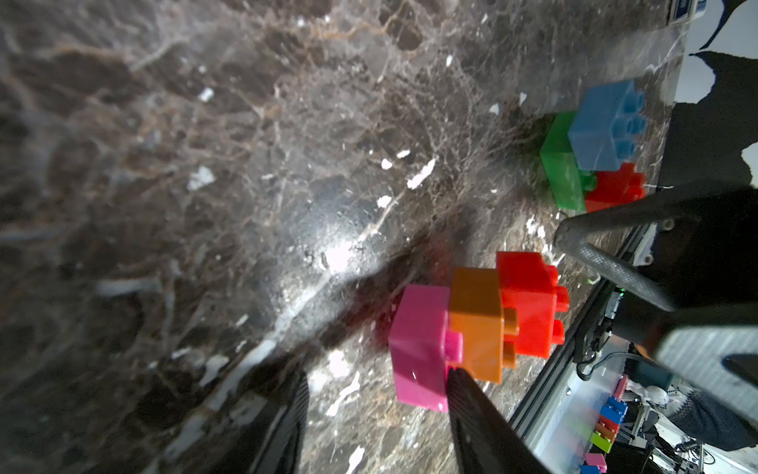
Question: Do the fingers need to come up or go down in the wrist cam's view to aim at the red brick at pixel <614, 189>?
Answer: Needs to go up.

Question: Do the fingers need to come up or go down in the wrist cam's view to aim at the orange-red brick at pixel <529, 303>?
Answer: Needs to go up.

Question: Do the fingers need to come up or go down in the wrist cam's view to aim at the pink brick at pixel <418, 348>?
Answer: Needs to go up.

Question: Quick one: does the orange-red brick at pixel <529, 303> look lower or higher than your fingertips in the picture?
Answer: In the picture, the orange-red brick at pixel <529, 303> appears higher than the fingertips.

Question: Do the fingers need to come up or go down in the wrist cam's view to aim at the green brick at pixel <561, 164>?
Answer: Needs to go up.

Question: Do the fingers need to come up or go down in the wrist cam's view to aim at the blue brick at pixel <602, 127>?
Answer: Needs to go up.

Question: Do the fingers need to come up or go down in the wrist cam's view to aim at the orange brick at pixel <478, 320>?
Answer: Needs to go up.

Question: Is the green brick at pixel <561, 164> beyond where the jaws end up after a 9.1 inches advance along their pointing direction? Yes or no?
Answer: No.

